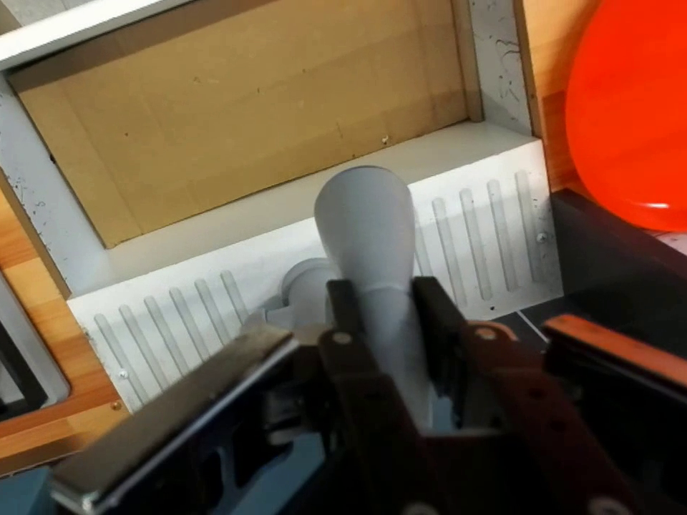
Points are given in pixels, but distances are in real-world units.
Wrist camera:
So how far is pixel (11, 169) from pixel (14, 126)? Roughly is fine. 4 centimetres
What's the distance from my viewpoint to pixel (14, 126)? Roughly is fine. 34 centimetres
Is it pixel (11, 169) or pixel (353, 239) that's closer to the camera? pixel (353, 239)
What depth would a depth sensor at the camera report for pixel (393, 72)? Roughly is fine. 41 centimetres
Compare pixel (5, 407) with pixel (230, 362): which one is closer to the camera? pixel (230, 362)
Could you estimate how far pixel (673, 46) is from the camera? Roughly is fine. 32 centimetres
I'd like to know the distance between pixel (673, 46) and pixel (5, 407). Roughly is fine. 47 centimetres
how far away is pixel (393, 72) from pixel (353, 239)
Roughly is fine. 27 centimetres
